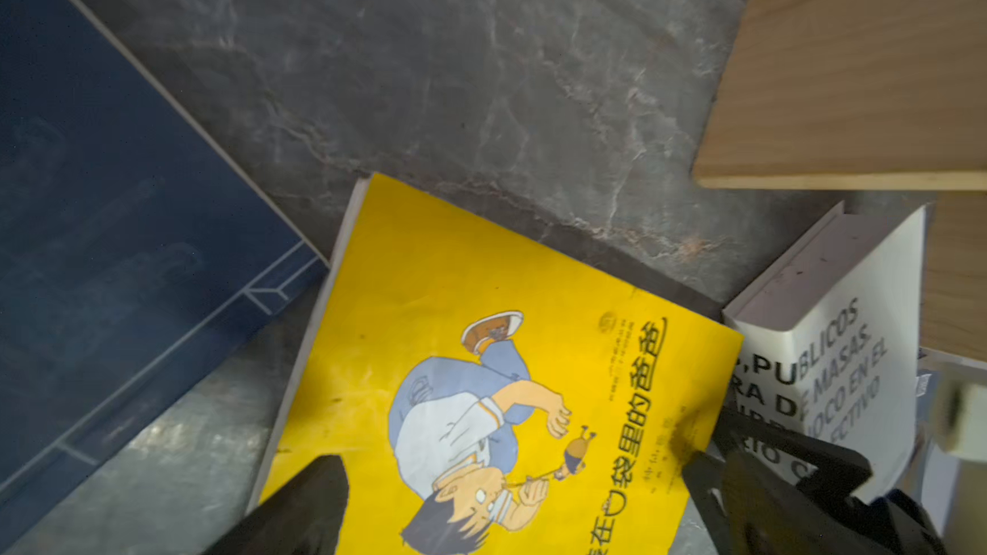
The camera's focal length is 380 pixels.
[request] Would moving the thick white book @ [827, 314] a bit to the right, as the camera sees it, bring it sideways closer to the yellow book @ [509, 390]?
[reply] No.
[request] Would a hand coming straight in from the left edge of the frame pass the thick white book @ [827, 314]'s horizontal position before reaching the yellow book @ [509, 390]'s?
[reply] No.
